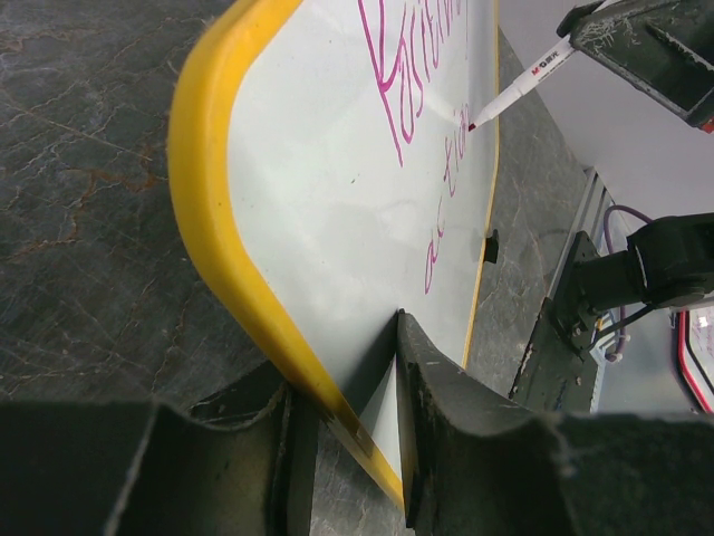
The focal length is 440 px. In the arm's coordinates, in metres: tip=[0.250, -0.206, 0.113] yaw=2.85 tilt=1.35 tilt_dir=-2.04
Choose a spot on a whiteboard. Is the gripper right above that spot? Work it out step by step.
Whiteboard: pixel (360, 179)
Spot straight below the gripper: (357, 326)
Gap right in the picture ≈ -0.032 m
Gap up in the picture ≈ 0.021 m
Picture right, in the arm's axes = (cos(yaw), sin(yaw)) = (cos(2.85), sin(2.85)) = (-0.958, 0.287)
Picture up, in the arm's axes = (-sin(yaw), cos(yaw)) = (-0.287, -0.958)
Move = gap right × picture right + gap up × picture up = -0.032 × (-0.958, 0.287) + 0.021 × (-0.287, -0.958) = (0.025, -0.029) m
Target = tip + move = (0.250, -0.206) + (0.025, -0.029) = (0.275, -0.235) m
Length of the move = √(0.025² + (-0.029)²) = 0.038 m
Lined up (within 0.02 m)? 0.038 ≥ 0.02, so no
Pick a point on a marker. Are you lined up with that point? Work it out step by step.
Marker: pixel (556, 56)
Spot straight below the gripper: (357, 326)
Gap right in the picture ≈ 0.094 m
Gap up in the picture ≈ 0.150 m
Picture right, in the arm's axes = (cos(yaw), sin(yaw)) = (cos(2.85), sin(2.85)) = (-0.958, 0.287)
Picture up, in the arm's axes = (-sin(yaw), cos(yaw)) = (-0.287, -0.958)
Move = gap right × picture right + gap up × picture up = 0.094 × (-0.958, 0.287) + 0.150 × (-0.287, -0.958) = (-0.133, -0.117) m
Target = tip + move = (0.250, -0.206) + (-0.133, -0.117) = (0.117, -0.323) m
Length of the move = √((-0.133)² + (-0.117)²) = 0.177 m
Lined up (within 0.02 m)? 0.177 ≥ 0.02, so no
